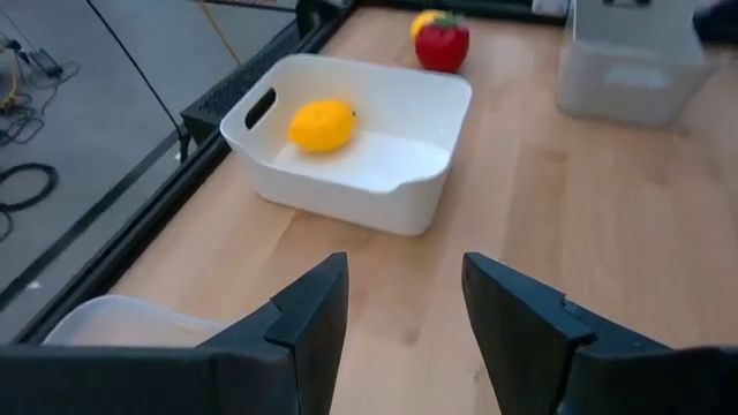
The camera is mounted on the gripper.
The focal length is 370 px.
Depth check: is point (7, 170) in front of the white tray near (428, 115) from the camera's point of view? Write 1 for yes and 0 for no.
0
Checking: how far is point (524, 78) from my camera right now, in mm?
478 mm
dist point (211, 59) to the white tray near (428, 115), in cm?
224 cm
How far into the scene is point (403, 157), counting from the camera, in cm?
39 cm
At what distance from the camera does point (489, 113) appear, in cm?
43 cm
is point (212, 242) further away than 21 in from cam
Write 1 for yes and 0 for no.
0
